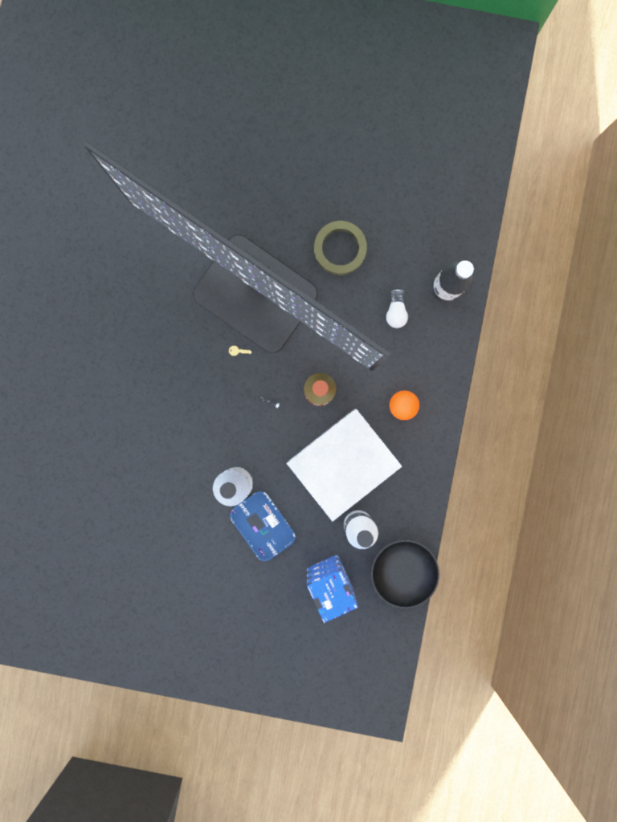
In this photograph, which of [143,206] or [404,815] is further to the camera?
[404,815]

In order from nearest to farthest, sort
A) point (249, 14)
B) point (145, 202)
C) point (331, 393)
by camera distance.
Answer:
point (145, 202) → point (331, 393) → point (249, 14)

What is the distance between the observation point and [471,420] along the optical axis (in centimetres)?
249.0

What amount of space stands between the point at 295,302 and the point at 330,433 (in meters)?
0.36

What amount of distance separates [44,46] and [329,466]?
1.06 m

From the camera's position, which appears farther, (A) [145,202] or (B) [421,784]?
(B) [421,784]

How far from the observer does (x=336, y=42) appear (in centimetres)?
185.7

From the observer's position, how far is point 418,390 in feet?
6.06

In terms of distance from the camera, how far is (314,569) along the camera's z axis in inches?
70.01

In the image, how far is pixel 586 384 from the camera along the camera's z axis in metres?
2.13

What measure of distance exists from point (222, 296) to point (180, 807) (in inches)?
58.65

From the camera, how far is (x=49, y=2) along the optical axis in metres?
1.86

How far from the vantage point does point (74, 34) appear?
1.86 meters

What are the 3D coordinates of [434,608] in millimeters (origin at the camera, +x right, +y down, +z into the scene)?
(350, 549, 2483)

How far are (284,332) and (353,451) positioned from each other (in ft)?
0.95

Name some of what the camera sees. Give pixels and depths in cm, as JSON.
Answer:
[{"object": "bottle", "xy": [452, 281], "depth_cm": 167.8}]

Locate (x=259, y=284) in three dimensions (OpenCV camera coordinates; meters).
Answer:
(-0.088, -0.225, 1.589)

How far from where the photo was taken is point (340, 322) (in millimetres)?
1372
